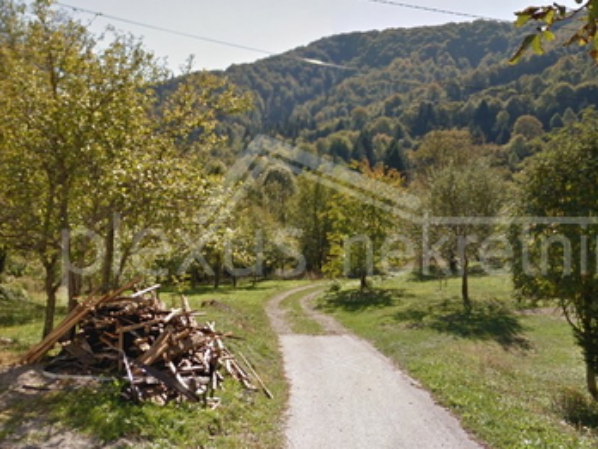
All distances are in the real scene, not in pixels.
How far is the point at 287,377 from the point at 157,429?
17.7ft

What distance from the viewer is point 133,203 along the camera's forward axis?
11192mm

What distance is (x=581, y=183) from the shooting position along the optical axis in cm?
1179

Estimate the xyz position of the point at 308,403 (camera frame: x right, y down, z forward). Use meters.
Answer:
(0.25, 3.83, 11.07)

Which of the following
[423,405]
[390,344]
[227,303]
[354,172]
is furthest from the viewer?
[354,172]

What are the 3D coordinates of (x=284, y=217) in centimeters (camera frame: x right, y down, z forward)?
(-124, -69, 5283)

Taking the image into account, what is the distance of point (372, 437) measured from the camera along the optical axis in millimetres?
8934

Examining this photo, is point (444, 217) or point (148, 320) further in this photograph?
point (444, 217)

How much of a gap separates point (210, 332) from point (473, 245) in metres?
19.6

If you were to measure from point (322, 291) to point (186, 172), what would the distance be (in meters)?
23.8

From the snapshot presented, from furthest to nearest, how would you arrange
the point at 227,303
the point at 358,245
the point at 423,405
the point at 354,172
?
the point at 354,172
the point at 358,245
the point at 227,303
the point at 423,405

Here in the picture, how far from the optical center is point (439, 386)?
11856mm

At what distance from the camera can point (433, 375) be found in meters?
12.8

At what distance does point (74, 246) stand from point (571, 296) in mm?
11838

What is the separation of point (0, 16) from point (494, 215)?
935 inches

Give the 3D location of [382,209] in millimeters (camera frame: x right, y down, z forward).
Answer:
(5215, -939, 30966)

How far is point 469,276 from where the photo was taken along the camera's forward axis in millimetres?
39969

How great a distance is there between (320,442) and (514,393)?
576 centimetres

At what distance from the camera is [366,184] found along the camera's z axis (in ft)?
109

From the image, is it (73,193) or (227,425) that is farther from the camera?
(73,193)

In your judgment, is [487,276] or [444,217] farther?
[487,276]

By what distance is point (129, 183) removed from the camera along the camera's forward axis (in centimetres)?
1102

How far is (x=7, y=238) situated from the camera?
11.6m
